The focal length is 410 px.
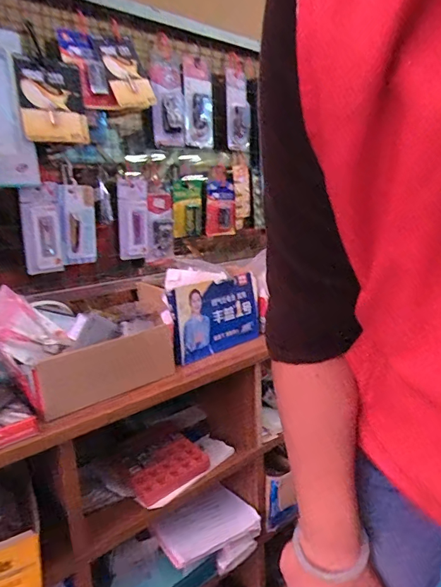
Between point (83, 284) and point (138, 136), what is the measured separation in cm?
28.4

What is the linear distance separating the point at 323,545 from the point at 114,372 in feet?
1.35

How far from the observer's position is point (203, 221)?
87.4 centimetres

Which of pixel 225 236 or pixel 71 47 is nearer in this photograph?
pixel 71 47

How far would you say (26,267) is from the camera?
24.59 inches

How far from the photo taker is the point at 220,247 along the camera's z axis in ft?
3.07

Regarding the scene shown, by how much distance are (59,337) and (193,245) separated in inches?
14.45

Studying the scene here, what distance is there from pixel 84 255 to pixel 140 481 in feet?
1.35

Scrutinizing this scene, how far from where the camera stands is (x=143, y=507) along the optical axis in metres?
0.69

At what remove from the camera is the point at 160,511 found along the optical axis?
2.296ft

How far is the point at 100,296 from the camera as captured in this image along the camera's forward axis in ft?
2.41

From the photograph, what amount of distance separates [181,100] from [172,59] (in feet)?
0.26

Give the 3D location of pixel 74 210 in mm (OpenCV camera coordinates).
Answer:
(-241, -137, 672)

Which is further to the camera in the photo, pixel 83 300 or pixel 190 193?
pixel 190 193

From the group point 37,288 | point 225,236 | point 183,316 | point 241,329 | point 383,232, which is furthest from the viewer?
point 225,236

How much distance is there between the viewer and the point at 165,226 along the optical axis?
2.590ft

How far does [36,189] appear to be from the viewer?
24.19 inches

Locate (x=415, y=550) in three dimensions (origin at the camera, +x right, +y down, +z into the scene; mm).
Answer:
(215, 284, 450)

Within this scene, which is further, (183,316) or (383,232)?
(183,316)

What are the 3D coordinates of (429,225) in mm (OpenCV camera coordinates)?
(86, -28, 168)

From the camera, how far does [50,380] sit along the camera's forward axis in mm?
598

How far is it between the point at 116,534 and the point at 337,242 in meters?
0.59

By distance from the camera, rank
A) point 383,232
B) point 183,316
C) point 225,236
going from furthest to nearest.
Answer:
point 225,236
point 183,316
point 383,232
